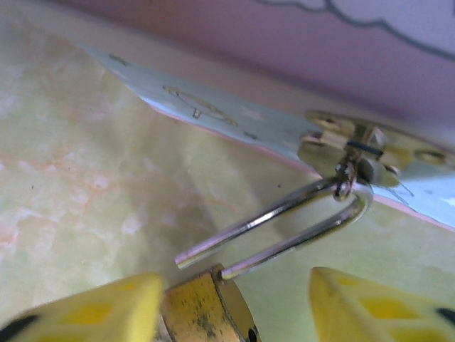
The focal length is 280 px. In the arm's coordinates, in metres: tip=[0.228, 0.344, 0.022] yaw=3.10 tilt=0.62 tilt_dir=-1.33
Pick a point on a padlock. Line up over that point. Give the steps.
Padlock: at (205, 308)
Where the gripper would land: (234, 280)
Error right in the picture ~ -0.009 m
Error up in the picture ~ -0.006 m
Picture right, in the arm's axes = (cos(yaw), sin(yaw)) = (cos(3.10), sin(3.10)) = (-0.999, 0.042)
Picture up, in the arm's axes = (-sin(yaw), cos(yaw)) = (-0.042, -0.999)
Move = error right * picture right + error up * picture up = -0.009 * (-0.999, 0.042) + (-0.006) * (-0.042, -0.999) = (0.009, 0.006) m
New position = tip + move = (0.228, 0.344) + (0.009, 0.006) = (0.237, 0.350) m
Length of the move = sqrt(0.009**2 + 0.006**2) = 0.011 m
Lined up already (within 0.02 m)? 0.011 < 0.02, so yes
